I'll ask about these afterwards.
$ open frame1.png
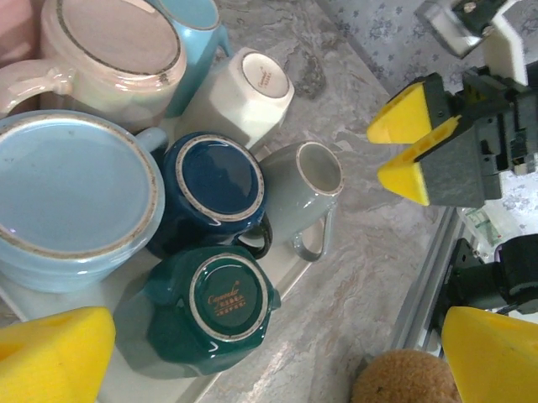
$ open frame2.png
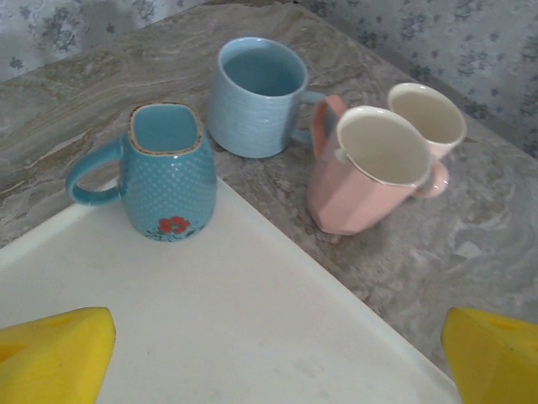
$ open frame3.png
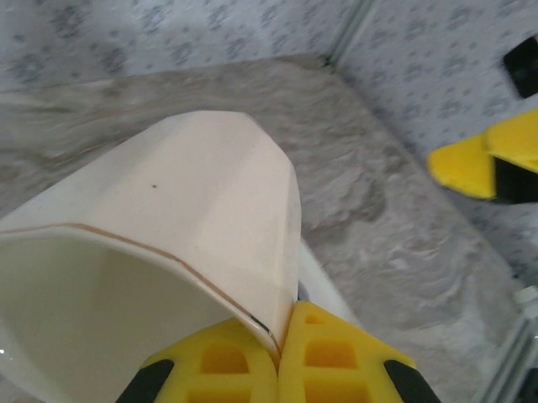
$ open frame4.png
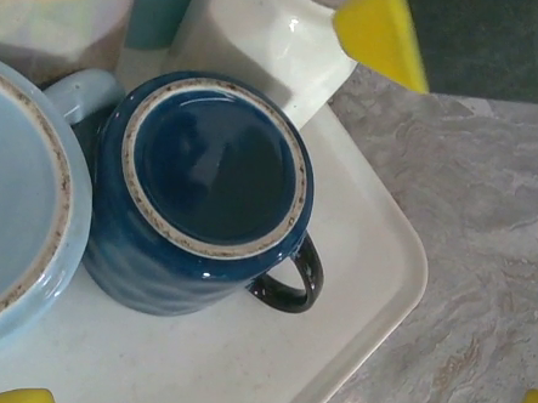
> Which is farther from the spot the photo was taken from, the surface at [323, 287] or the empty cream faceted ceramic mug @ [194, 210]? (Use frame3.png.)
The surface at [323, 287].
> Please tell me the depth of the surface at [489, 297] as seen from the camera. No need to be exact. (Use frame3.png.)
582 millimeters.
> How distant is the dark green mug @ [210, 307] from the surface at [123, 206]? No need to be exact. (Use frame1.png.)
80 millimeters.
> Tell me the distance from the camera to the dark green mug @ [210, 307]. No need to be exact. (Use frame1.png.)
170 millimeters.
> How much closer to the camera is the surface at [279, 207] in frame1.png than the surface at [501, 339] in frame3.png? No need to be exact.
261 millimeters.
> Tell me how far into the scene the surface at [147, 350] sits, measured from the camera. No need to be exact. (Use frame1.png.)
187 millimeters.
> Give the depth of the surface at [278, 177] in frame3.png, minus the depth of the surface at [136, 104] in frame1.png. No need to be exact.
-103 millimeters.
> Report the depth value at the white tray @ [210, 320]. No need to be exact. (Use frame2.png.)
270 millimeters.
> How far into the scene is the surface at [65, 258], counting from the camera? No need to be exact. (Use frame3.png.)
98 millimeters.
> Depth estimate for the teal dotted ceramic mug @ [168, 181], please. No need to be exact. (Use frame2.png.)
233 millimeters.
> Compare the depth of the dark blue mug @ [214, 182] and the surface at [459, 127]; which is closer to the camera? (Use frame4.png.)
The dark blue mug @ [214, 182].
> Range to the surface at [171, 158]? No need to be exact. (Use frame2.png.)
220 millimeters.
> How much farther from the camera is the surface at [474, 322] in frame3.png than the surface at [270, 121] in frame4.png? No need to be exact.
347 millimeters.
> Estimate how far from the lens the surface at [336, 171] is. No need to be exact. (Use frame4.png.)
302 millimeters.
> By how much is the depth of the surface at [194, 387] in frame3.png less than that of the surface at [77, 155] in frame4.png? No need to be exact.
99 millimeters.
